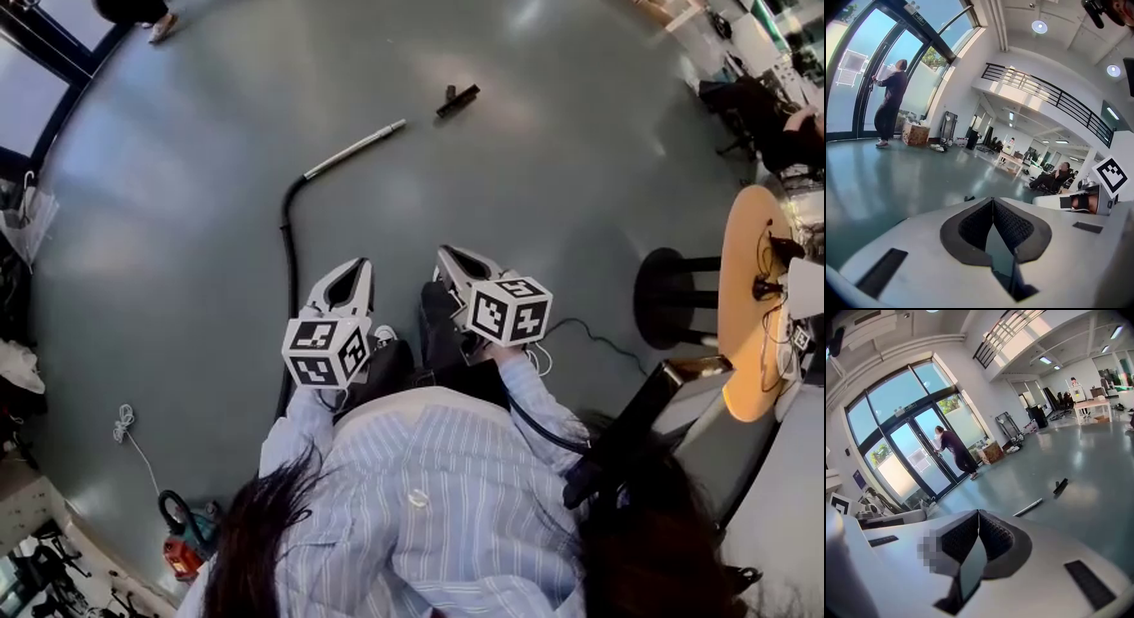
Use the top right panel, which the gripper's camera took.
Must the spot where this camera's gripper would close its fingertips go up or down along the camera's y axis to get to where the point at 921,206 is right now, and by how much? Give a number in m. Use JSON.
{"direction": "down", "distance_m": 0.519}

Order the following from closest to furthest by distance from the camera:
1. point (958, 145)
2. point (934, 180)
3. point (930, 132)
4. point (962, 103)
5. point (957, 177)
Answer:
1. point (934, 180)
2. point (957, 177)
3. point (930, 132)
4. point (962, 103)
5. point (958, 145)

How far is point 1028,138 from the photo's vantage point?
20.182ft

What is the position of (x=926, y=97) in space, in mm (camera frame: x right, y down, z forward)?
(-1563, -1597, 2176)

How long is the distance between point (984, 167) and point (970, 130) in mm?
3231

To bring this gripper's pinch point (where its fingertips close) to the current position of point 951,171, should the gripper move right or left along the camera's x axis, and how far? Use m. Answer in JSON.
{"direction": "left", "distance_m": 0.595}

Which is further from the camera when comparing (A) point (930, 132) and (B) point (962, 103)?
(B) point (962, 103)

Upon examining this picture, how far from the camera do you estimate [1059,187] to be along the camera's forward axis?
185.6 centimetres

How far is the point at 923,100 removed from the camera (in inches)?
84.90

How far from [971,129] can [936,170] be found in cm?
427.0

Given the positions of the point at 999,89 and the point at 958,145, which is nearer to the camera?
the point at 999,89

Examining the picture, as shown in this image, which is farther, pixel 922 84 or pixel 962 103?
pixel 962 103

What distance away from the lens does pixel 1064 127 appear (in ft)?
7.338

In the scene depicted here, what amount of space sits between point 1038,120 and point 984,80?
2.920m

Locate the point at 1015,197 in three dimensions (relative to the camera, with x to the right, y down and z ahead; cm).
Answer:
(76.5, 94.8, 177.3)

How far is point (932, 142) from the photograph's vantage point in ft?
9.074

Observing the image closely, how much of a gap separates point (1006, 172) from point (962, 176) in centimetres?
192.2

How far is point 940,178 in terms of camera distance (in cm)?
144.3

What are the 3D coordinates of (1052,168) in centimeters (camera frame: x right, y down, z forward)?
(538.1, 112.7, 550.5)

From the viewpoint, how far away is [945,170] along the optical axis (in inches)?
68.05

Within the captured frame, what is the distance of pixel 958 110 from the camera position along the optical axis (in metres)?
3.289

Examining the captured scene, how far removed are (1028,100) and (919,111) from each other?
338.4 cm

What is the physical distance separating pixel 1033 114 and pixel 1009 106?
4.295 feet

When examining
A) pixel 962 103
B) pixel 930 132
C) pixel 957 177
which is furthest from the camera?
pixel 962 103

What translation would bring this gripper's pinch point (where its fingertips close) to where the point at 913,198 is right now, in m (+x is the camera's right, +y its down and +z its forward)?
(-0.801, 0.455, 0.765)

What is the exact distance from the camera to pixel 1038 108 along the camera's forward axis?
241.3 cm

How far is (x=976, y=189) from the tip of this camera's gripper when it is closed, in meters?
1.574
